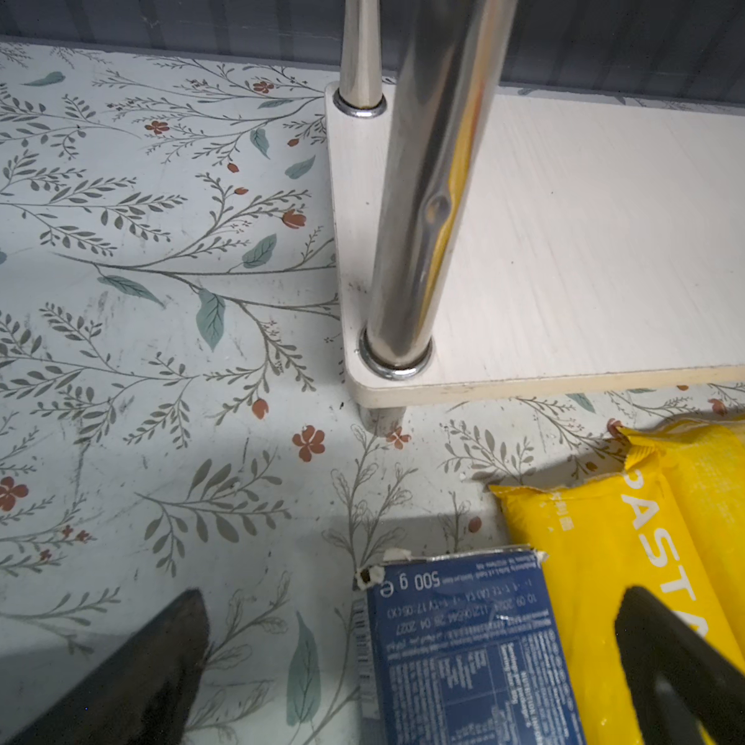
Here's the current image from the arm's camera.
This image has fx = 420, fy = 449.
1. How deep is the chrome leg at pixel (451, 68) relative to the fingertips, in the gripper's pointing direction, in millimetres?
31
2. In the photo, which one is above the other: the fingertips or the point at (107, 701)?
the fingertips
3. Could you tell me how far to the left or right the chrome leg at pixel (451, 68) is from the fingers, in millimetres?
right by 7
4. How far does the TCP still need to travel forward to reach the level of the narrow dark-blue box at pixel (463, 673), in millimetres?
23
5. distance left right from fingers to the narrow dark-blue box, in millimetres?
right by 18
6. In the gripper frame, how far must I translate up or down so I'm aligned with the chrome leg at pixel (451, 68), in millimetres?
up by 100
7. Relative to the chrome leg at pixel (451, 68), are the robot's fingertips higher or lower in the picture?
lower
